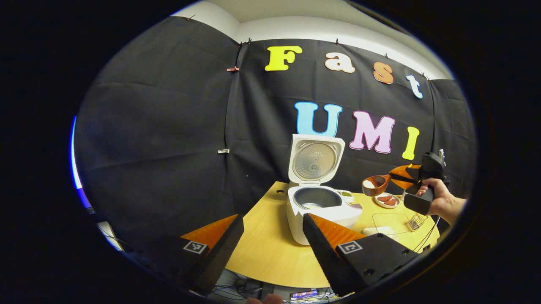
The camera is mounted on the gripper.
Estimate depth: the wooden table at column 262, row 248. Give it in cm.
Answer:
36.9 cm
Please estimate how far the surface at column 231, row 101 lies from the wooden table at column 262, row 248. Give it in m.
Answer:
1.054 m
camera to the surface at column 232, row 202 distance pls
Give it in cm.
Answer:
110.6 cm
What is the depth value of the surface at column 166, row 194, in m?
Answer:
0.542 m
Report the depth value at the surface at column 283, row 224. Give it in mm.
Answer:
518 mm
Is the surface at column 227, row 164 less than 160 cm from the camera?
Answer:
Yes
